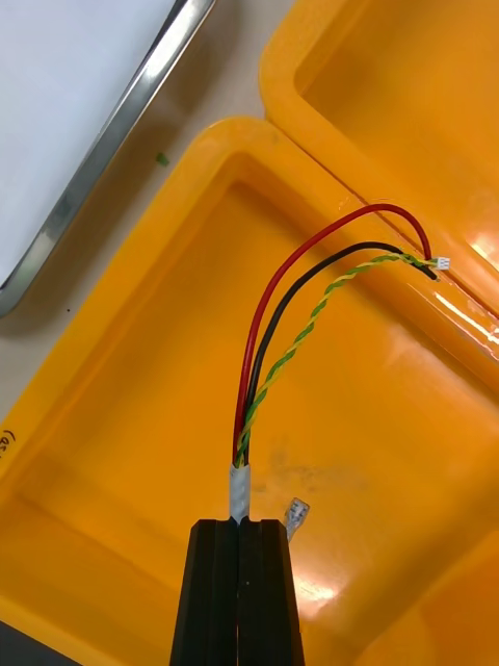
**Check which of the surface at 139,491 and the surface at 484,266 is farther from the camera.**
the surface at 139,491

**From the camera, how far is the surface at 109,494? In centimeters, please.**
29.0 centimetres

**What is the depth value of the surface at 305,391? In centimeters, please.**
27.3 centimetres

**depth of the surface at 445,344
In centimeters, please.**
25.4 centimetres

